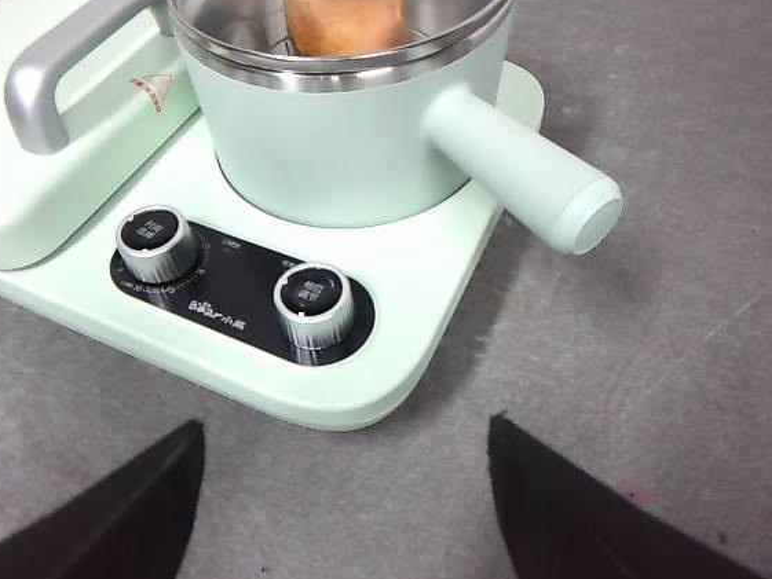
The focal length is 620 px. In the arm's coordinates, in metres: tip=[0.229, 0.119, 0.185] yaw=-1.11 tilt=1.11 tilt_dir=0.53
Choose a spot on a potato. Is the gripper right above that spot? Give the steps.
Potato: at (344, 8)
Where the gripper would land: below the image
Error right in the image ≈ -0.003 m
Error up in the image ≈ 0.219 m
Image right, in the arm's axes = (cos(yaw), sin(yaw)) = (cos(-1.11), sin(-1.11)) = (0.445, -0.896)
Image up, in the arm's axes = (-sin(yaw), cos(yaw)) = (0.896, 0.445)
Move = error right * image right + error up * image up = -0.003 * (0.445, -0.896) + 0.219 * (0.896, 0.445) = (0.195, 0.100) m
Goal = tip + move = (0.229, 0.119) + (0.195, 0.100) = (0.424, 0.219) m
Length of the move = sqrt(0.195^2 + 0.100^2) = 0.219 m
Lined up (within 0.02 m)? 0.219 >= 0.02, so no
